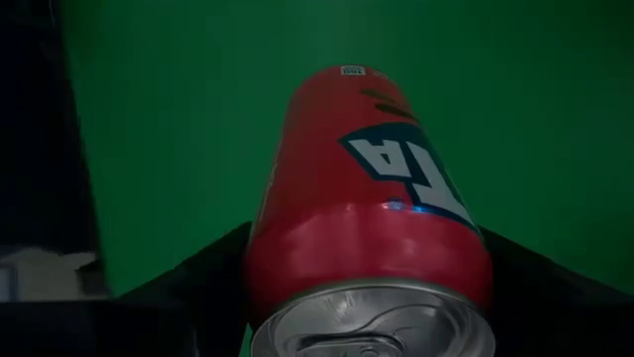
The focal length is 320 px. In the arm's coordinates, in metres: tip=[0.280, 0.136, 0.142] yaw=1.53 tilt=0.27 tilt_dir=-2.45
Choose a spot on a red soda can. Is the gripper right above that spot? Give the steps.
Red soda can: at (367, 198)
Where the gripper would land: (350, 233)
Error right in the image ≈ 0.006 m
Error up in the image ≈ 0.019 m
Image right, in the arm's axes = (cos(yaw), sin(yaw)) = (cos(1.53), sin(1.53)) = (0.041, 0.999)
Image up, in the arm's axes = (-sin(yaw), cos(yaw)) = (-0.999, 0.041)
Move = error right * image right + error up * image up = 0.006 * (0.041, 0.999) + 0.019 * (-0.999, 0.041) = (-0.019, 0.007) m
Goal = tip + move = (0.280, 0.136) + (-0.019, 0.007) = (0.261, 0.143) m
Distance to move = sqrt((-0.019)^2 + 0.007^2) = 0.02025 m
Lined up (within 0.02 m)? 0.02025 >= 0.02, so no
